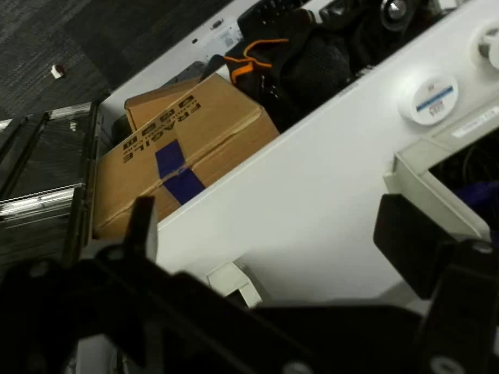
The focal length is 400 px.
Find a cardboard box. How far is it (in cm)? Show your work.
Position in the image: (212, 128)
Endpoints: (94, 214), (251, 100)
Size in the image = √((251 - 94)² + (214 - 100)²) = 194 px
Real size ≈ 33.0 cm
Depth = focal length × real size / size in the image = 400 × 33.0 / 194 = 68.0 cm
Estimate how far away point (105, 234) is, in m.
0.65
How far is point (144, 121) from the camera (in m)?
1.01
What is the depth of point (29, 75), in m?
1.49
